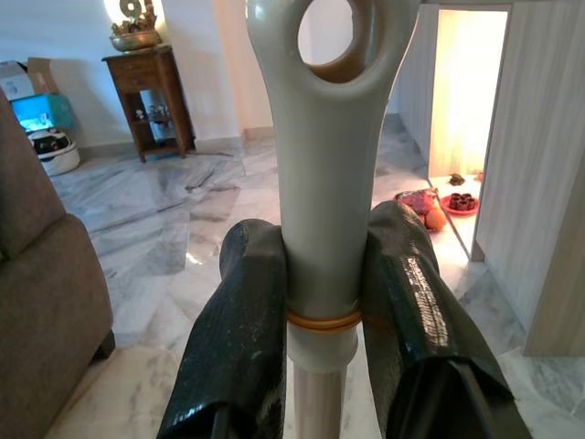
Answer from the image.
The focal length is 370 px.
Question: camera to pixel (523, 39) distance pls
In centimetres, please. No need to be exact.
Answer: The depth is 84cm.

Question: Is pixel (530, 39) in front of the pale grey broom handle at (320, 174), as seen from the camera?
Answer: No.

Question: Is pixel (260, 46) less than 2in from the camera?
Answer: No.

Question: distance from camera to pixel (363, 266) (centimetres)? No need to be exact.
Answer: About 9cm.

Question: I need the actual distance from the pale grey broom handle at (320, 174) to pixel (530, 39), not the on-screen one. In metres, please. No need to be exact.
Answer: They're about 0.97m apart.

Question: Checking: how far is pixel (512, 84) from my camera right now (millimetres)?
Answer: The camera is 895mm from pixel (512, 84).

